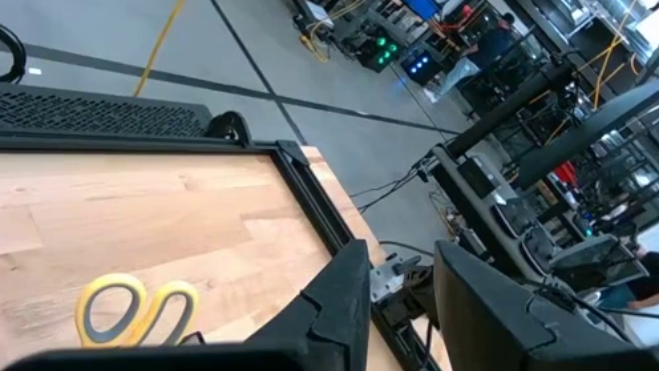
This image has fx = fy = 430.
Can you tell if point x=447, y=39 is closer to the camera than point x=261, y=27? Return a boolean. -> false
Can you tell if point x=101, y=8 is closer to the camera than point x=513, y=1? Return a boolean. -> true
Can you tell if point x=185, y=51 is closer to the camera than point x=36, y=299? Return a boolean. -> false
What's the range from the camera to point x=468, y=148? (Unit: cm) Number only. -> 120
